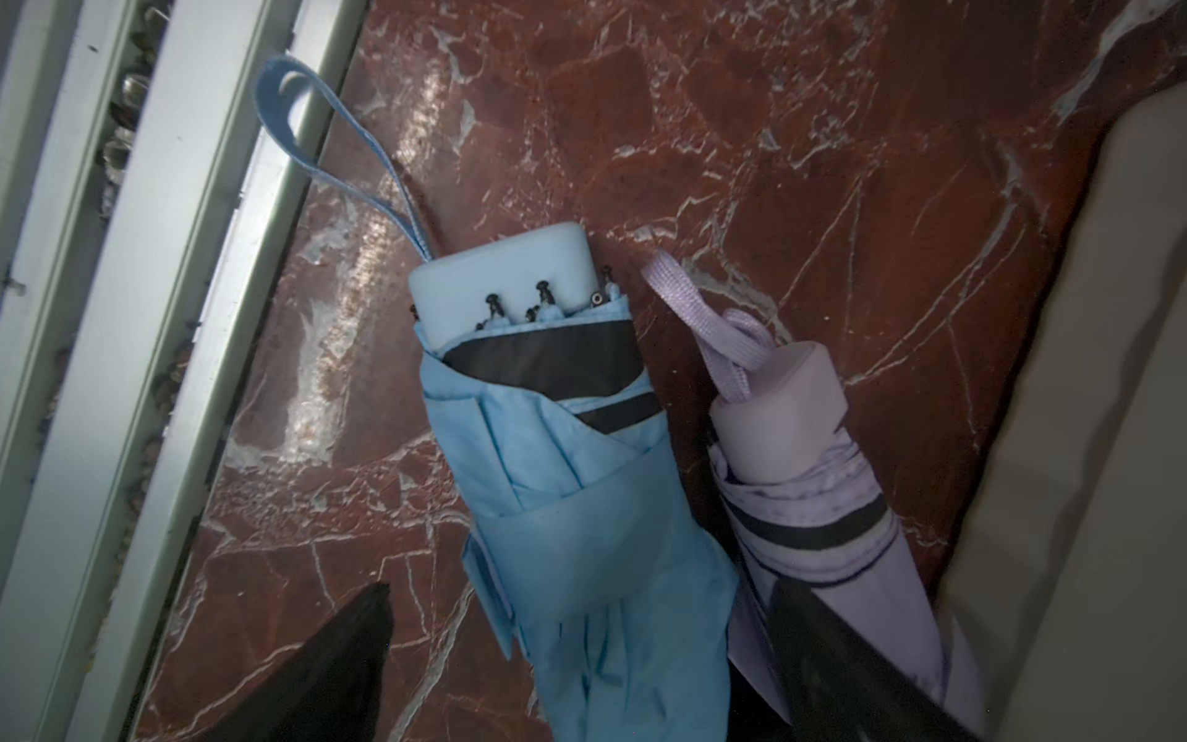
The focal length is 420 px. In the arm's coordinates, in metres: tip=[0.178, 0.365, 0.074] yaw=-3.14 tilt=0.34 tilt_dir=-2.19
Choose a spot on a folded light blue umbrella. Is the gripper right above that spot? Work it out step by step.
Folded light blue umbrella: at (578, 514)
Where the gripper would land: (572, 554)
Gap right in the picture: about 0.002 m
Gap up in the picture: about 0.010 m
Picture right, in the arm's axes = (cos(yaw), sin(yaw)) = (cos(-3.14), sin(-3.14)) = (-1.000, -0.002)
Picture up, in the arm's axes = (-sin(yaw), cos(yaw)) = (0.002, -1.000)
Move = gap right * picture right + gap up * picture up = 0.002 * (-1.000, -0.002) + 0.010 * (0.002, -1.000) = (-0.002, -0.010) m
Target = tip + move = (0.178, 0.365) + (-0.002, -0.010) = (0.176, 0.355) m
Length of the move = sqrt((-0.002)^2 + (-0.010)^2) = 0.010 m
Lined up (within 0.02 m)? 0.010 < 0.02, so yes
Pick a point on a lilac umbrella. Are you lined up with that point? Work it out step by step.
Lilac umbrella: at (808, 501)
Where the gripper would land: (572, 554)
Gap right in the picture: about 0.070 m
Gap up in the picture: about 0.009 m
Picture right, in the arm's axes = (cos(yaw), sin(yaw)) = (cos(-3.14), sin(-3.14)) = (-1.000, -0.002)
Picture up, in the arm's axes = (-sin(yaw), cos(yaw)) = (0.002, -1.000)
Move = gap right * picture right + gap up * picture up = 0.070 * (-1.000, -0.002) + 0.009 * (0.002, -1.000) = (-0.070, -0.009) m
Target = tip + move = (0.178, 0.365) + (-0.070, -0.009) = (0.108, 0.356) m
Length of the move = sqrt((-0.070)^2 + (-0.009)^2) = 0.071 m
Lined up (within 0.02 m)? 0.071 >= 0.02, so no
